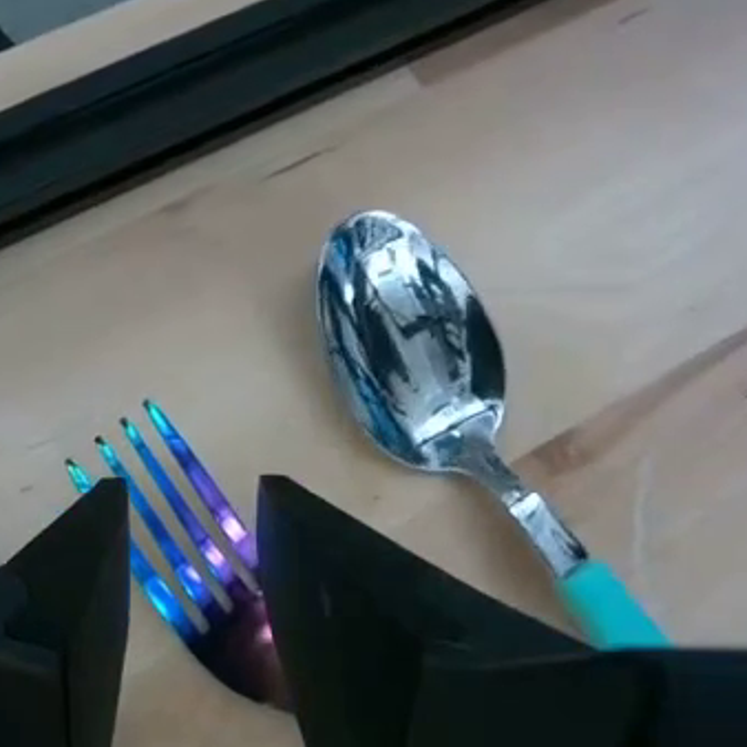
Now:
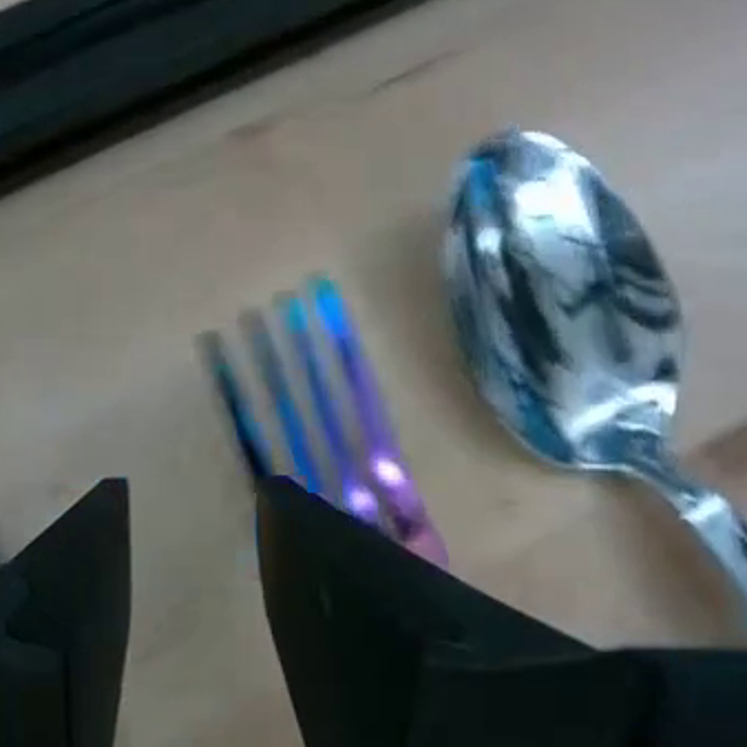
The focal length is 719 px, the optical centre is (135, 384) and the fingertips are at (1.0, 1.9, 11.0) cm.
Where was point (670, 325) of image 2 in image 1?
[494, 354]
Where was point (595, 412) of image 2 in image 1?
[438, 424]
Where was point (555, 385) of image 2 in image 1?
[405, 403]
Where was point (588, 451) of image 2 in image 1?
[433, 456]
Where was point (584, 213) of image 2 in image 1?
[415, 265]
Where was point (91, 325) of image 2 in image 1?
[51, 359]
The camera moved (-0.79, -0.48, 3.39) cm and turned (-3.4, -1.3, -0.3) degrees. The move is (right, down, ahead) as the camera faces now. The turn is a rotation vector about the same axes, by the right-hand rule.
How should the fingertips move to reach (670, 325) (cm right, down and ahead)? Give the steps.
In image 1: (494, 354)
Lens distortion: small
Without the rotation = (494, 354) rotated by (3.4, 1.3, 0.3) degrees = (516, 312)
Parallax in x = 516 − 670 = -154 px
Pixels from centre = 516 − 135 = 381 px
Depth = (focal length × move right − pixels from centre × move ahead) ÷ parallax = (719 × (-0.79) − 381 × 3.39) ÷ (-154) = (-568.01 − 1291.59) ÷ (-154) = -1859.6 ÷ (-154) = 12.1 cm
Right of the camera = (x − centre x) × depth ÷ focal length = (670 − 135) × 12.1 ÷ 719 = 9.0 cm
Down from the camera = (y − centre y) × depth ÷ focal length = (325 − 384) × 12.1 ÷ 719 = -1.0 cm
Offset = (right, down, depth) − fingertips = (9.0, -1.0, 12.1) − (1.0, 1.9, 11.0) = (8.0, -2.9, 1.1) cm
Between the fingers? no
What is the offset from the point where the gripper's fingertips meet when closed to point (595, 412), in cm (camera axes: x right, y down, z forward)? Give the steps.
In image 1: (438, 424)
Lens distortion: small
Without the rotation = (438, 424) rotated by (3.4, 1.3, 0.3) degrees = (457, 383)
Parallax in x = 457 − 595 = -138 px
Pixels from centre = 457 − 135 = 322 px
Depth = (focal length × move right − pixels from centre × move ahead) ÷ parallax = (719 × (-0.79) − 322 × 3.39) ÷ (-138) = (-568.01 − 1091.58) ÷ (-138) = -1659.59 ÷ (-138) = 12.0 cm
Right of the camera = (x − centre x) × depth ÷ focal length = (595 − 135) × 12.0 ÷ 719 = 7.7 cm
Down from the camera = (y − centre y) × depth ÷ focal length = (412 − 384) × 12.0 ÷ 719 = 0.5 cm
Offset = (right, down, depth) − fingertips = (7.7, 0.5, 12.0) − (1.0, 1.9, 11.0) = (6.7, -1.4, 1.0) cm
Between the fingers? no
